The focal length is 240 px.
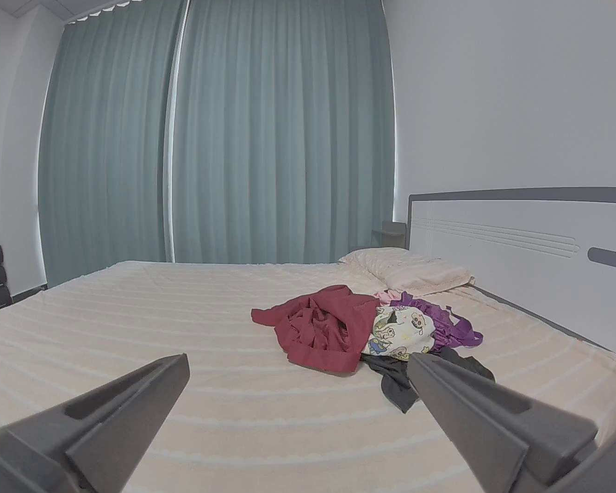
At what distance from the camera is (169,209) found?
168.9cm

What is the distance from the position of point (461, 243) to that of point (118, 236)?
244.4cm

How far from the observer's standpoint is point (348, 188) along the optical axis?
1849mm

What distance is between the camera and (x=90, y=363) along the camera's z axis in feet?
1.36

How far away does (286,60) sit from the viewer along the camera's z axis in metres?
1.60

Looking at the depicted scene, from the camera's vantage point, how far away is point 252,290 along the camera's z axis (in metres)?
1.03

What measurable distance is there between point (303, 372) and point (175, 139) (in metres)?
1.88

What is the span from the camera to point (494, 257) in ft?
2.79

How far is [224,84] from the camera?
5.193 feet

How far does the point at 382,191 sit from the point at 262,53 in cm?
149.4

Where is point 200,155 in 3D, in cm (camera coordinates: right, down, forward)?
(-81.8, -69.8, 166.1)

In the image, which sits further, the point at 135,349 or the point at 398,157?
the point at 398,157

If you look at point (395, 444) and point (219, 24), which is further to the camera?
point (219, 24)

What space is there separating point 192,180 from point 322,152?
102.9cm

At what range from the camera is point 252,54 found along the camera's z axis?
1.56 m

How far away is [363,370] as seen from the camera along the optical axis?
20.14 inches

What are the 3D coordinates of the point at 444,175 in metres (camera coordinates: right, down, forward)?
(0.770, -0.391, 1.212)

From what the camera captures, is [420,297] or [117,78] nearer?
[420,297]

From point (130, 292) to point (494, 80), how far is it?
6.065ft

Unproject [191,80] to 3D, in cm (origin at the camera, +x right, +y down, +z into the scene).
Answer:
(-91.6, -132.4, 154.3)

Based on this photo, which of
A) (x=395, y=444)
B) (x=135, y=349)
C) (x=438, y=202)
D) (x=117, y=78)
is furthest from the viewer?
(x=117, y=78)

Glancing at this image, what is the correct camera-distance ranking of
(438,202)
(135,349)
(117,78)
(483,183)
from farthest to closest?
1. (117,78)
2. (438,202)
3. (483,183)
4. (135,349)

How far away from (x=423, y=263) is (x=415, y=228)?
1.554 feet
